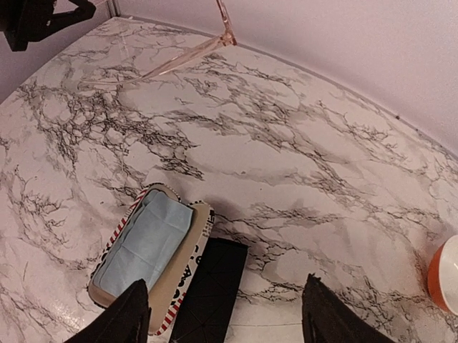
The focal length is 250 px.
(1) If I wanted my jaws lined up with the blue cloth at (147, 246), how far would I slide sideways? Give it in cm. Roughly is fine.
Solution: left: 9 cm
(2) How far sideways must you move the gripper to be aligned with the open patterned case at (202, 223)? Give it in cm. Roughly is fine.
Solution: left: 2 cm
(3) What's the distance from the claw tips to the black case at (210, 285)? Give it in cm. Roughly is fine.
Solution: 15 cm
